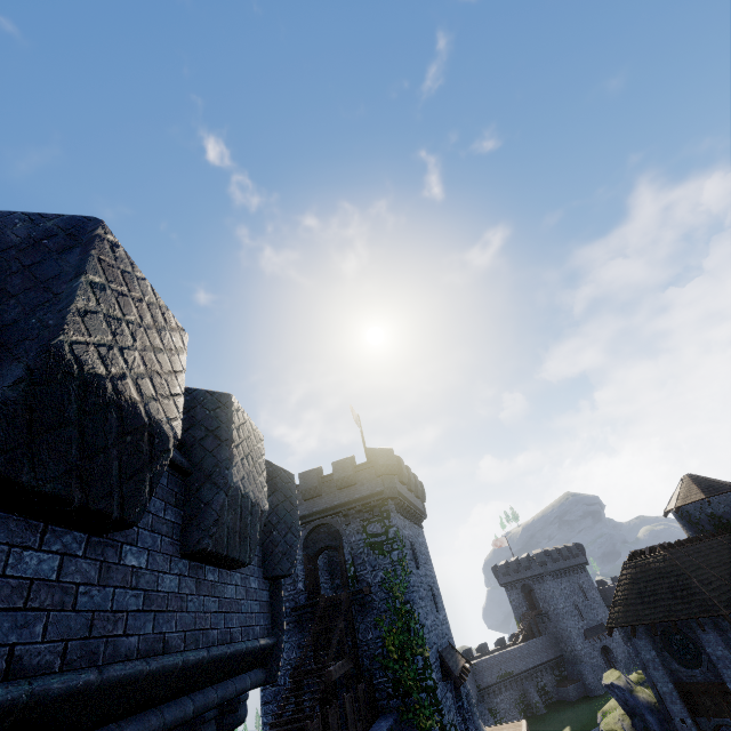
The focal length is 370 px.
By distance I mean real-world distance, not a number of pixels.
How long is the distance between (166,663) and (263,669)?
308cm

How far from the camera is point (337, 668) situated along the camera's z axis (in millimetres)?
15445

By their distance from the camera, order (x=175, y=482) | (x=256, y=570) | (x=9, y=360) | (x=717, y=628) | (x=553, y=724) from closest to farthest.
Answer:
1. (x=9, y=360)
2. (x=175, y=482)
3. (x=256, y=570)
4. (x=717, y=628)
5. (x=553, y=724)

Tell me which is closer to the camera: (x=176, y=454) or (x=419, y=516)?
(x=176, y=454)

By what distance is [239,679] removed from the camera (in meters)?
4.52

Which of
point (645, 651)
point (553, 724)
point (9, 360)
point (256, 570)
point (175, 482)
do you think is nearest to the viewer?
point (9, 360)

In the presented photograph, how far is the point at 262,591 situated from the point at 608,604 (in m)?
77.6

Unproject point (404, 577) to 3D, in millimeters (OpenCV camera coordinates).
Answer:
(2252, 12110, 20891)

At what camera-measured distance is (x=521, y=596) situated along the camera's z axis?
59281 mm

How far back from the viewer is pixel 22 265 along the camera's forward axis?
7.52 feet

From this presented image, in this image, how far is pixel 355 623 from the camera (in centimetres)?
2053

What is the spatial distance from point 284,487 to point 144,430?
4.76 m

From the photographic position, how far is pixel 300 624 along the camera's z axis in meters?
21.3

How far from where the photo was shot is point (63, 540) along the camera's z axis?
232 centimetres

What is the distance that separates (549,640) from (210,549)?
225ft

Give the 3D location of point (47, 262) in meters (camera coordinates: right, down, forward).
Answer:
(-2.00, -0.65, 2.29)

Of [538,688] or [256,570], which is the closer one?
[256,570]

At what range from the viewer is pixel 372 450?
24.5 m

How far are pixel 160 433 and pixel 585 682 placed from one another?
2732 inches

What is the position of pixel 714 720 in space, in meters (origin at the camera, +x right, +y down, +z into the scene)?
(18.51, 18.81, 19.39)

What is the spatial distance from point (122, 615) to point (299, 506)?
23.2m

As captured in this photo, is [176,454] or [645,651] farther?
[645,651]

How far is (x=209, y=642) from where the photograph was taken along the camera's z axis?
3.81 metres
